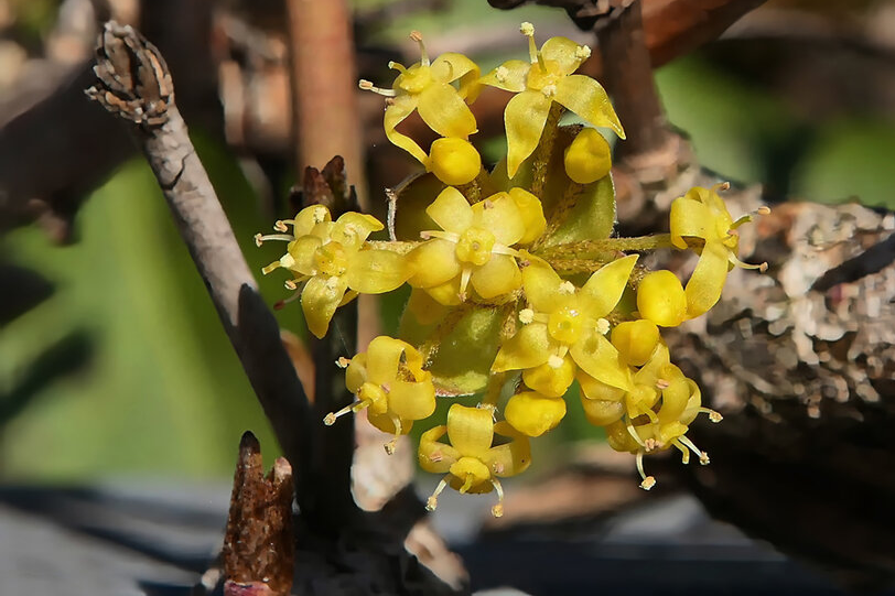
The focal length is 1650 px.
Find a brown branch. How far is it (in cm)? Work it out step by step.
Pixel: (203, 224)
Edge pixels: (110, 22), (305, 458)
Apparent size = √((305 − 110)² + (458 − 22)²) = 478 px
Real size ≈ 2.2 cm
Distance from the camera = focal length × real size / apparent size = 1650 × 2.2 / 478 = 7.6 cm
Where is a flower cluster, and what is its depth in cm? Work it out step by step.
Pixel: (513, 279)
Edge pixels: (411, 36), (645, 486)
Apparent size = √((645 − 411)² + (486 − 36)²) = 507 px
Real size ≈ 2.1 cm
Distance from the camera = focal length × real size / apparent size = 1650 × 2.1 / 507 = 6.8 cm
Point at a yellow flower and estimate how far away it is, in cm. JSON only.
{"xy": [548, 90], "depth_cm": 6.8}
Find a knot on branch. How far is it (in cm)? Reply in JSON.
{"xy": [131, 76], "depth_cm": 7.0}
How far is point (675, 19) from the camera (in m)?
0.086
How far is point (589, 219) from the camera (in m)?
0.071
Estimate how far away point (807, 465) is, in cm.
8.9
